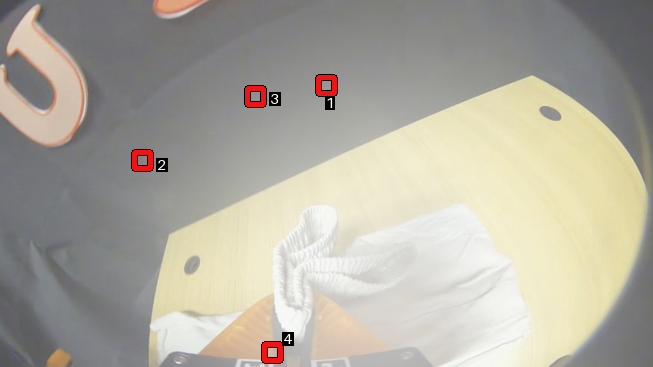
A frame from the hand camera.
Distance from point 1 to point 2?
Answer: It comes to 38.3 centimeters.
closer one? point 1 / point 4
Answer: Point 4 is nearer the lens.
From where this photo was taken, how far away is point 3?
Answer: Maybe 36.1 centimeters.
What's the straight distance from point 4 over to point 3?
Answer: Close to 38.8 centimeters.
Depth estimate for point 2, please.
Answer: Estimated at 36.5 centimeters.
